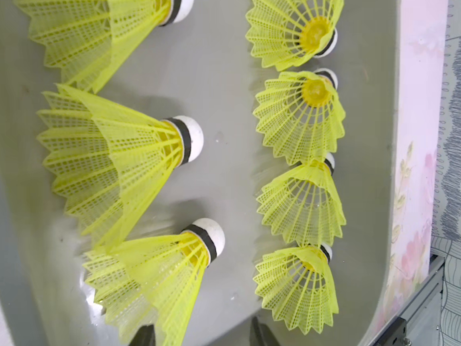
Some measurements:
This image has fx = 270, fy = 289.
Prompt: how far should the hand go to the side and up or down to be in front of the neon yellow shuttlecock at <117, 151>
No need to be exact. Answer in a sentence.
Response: Jog 1 inch to the left and 2 inches up.

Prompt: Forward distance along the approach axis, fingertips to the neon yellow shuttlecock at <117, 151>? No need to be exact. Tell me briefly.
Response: 1 inch in the pointing direction.

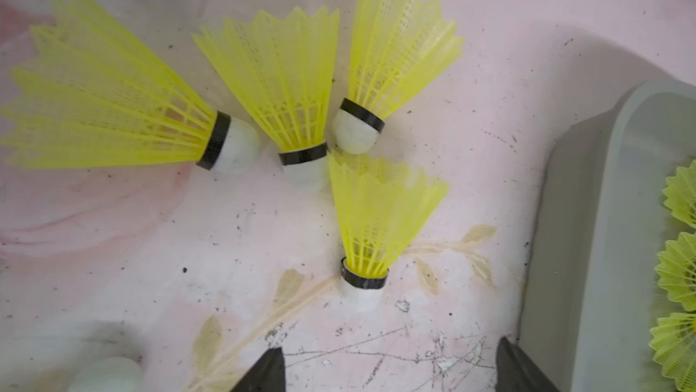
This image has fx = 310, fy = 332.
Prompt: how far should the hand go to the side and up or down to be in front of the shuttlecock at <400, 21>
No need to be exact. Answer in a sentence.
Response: Jog 0 inches to the right and 3 inches up.

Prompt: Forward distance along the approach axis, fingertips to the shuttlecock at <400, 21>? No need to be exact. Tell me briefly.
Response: 4 inches in the pointing direction.

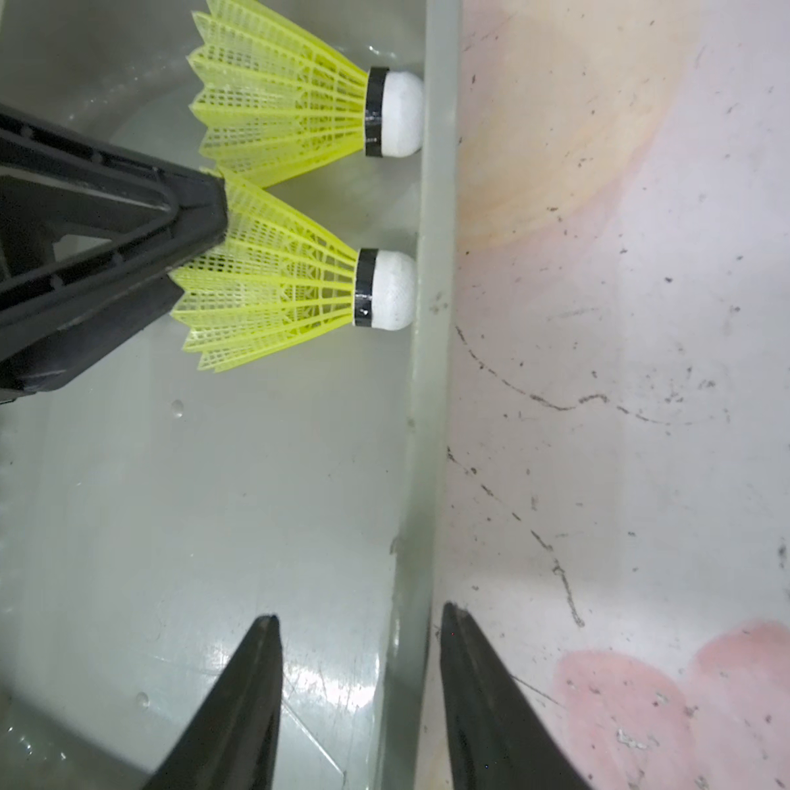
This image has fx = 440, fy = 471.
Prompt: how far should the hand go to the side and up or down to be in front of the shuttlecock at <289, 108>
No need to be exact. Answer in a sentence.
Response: Jog 1 inch to the left and 4 inches up.

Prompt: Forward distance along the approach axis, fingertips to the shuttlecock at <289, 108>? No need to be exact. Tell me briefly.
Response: 4 inches in the pointing direction.

